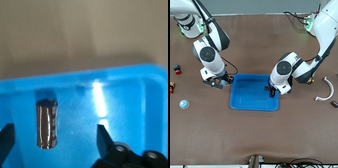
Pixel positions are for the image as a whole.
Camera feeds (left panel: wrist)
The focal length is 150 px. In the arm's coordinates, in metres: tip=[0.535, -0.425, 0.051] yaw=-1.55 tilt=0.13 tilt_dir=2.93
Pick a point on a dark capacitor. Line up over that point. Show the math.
Dark capacitor: pixel (46, 123)
Where the gripper would land: (58, 117)
Gap right in the picture ~ -0.014 m
Gap up in the picture ~ -0.002 m
Picture right, in the arm's axes = (cos(yaw), sin(yaw)) = (cos(-1.55), sin(-1.55)) = (0.021, -1.000)
Picture up, in the arm's axes = (-sin(yaw), cos(yaw)) = (1.000, 0.021)
Move = gap right * picture right + gap up * picture up = -0.014 * (0.021, -1.000) + (-0.002) * (1.000, 0.021) = (-0.002, 0.014) m
New position = tip + move = (0.535, -0.425) + (-0.002, 0.014) = (0.533, -0.411) m
Distance to move = sqrt((-0.002)**2 + 0.014**2) = 0.014 m
Lined up before moving (within 0.02 m)? 0.014 < 0.02, so yes
